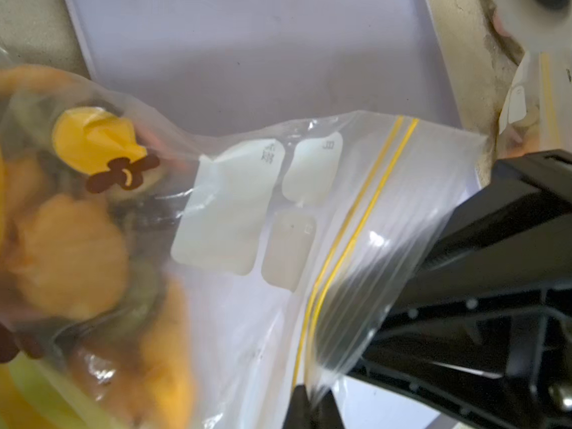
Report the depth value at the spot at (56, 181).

11.3 cm

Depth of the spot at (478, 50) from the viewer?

33.4 cm

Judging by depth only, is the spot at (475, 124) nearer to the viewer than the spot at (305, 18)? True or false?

false

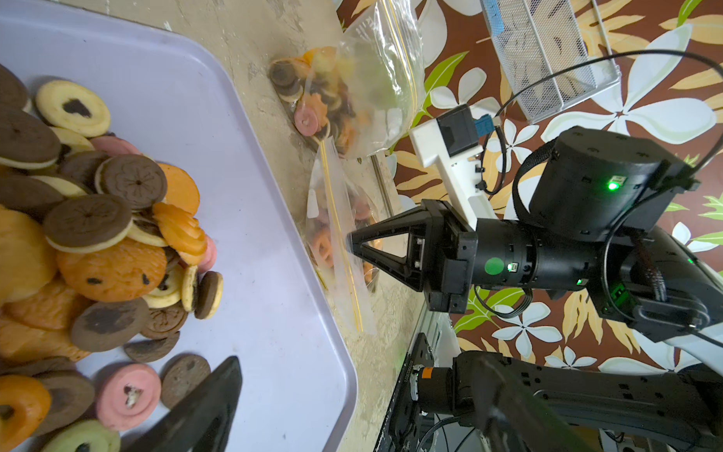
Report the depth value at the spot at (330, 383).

28.7 cm

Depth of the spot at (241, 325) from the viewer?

21.6 cm

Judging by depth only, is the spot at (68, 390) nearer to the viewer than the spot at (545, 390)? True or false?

true

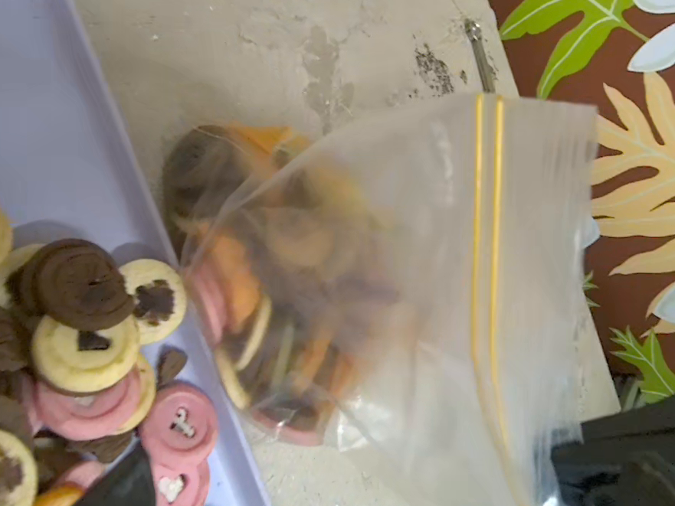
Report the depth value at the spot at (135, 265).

20.9 cm

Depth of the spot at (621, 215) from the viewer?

55.1 cm

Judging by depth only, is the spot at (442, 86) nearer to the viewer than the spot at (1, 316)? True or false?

false

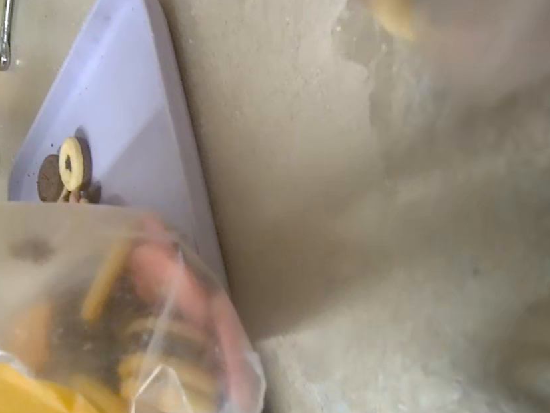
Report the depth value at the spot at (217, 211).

17.9 cm

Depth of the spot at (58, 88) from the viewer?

26.8 cm

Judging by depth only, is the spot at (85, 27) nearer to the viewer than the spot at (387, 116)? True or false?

false

